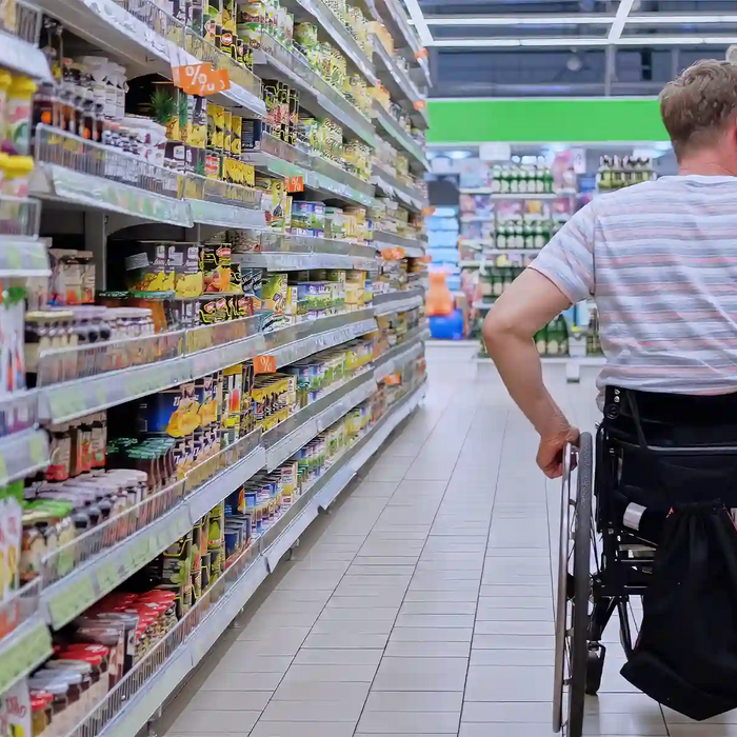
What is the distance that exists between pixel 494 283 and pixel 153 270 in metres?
11.2

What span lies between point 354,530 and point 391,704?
230 cm

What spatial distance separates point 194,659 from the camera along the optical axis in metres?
3.22

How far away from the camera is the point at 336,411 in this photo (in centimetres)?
588

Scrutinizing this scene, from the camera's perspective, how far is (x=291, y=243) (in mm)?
4758

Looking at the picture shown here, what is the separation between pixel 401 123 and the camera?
29.8ft

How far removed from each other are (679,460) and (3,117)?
4.85ft

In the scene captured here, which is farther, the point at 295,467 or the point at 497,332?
the point at 295,467

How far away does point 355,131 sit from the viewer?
6.48 metres

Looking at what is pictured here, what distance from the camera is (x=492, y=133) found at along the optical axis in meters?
17.1

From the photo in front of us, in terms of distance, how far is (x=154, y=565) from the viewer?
3215 millimetres

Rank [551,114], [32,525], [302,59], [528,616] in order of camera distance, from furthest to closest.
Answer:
1. [551,114]
2. [302,59]
3. [528,616]
4. [32,525]

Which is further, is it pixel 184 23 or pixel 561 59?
pixel 561 59

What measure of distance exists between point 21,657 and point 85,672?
423 mm

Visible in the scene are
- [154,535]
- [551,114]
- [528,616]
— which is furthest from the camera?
[551,114]

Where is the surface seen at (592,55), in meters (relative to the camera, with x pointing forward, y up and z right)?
(17.95, 4.76, 3.40)

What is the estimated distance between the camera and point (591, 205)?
2521 mm

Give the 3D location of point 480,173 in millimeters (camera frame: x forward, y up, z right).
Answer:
(18422, 3048, 1750)

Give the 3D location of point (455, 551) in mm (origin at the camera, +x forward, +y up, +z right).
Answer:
(5113, -791, 376)

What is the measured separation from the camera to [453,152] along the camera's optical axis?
747 inches

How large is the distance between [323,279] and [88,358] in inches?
148

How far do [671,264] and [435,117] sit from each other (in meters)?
15.2

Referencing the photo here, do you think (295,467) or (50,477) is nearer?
(50,477)
